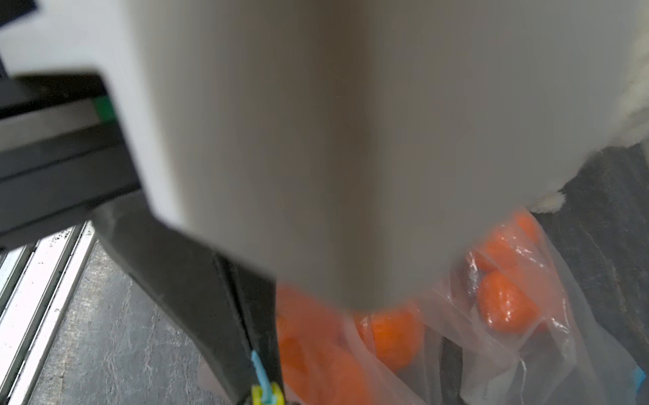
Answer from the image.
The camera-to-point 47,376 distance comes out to 22.5 centimetres.
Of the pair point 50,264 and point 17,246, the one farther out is point 50,264.
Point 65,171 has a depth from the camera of 6.6 centimetres.
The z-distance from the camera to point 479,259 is 36.1 centimetres.
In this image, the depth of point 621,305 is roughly 45.7 centimetres.
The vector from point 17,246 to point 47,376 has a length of 24.6 centimetres.
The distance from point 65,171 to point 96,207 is 0.9 centimetres.
